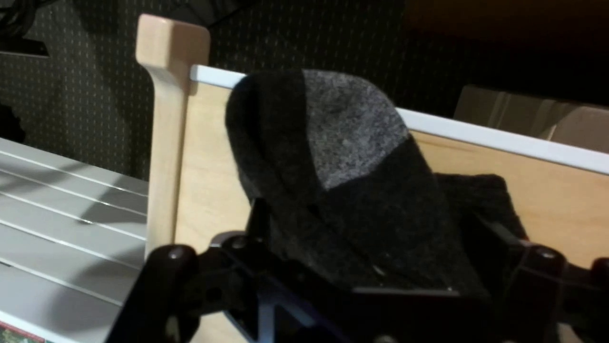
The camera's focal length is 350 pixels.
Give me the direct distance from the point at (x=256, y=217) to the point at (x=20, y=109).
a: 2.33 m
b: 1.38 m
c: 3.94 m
b
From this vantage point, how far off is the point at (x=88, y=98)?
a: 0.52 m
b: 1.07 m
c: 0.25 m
b
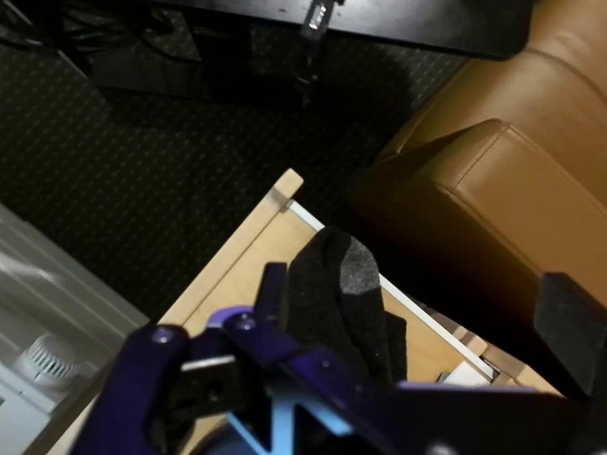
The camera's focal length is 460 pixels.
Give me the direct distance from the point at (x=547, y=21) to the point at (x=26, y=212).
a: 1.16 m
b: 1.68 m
a
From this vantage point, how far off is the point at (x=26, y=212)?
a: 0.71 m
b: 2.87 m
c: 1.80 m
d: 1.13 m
d
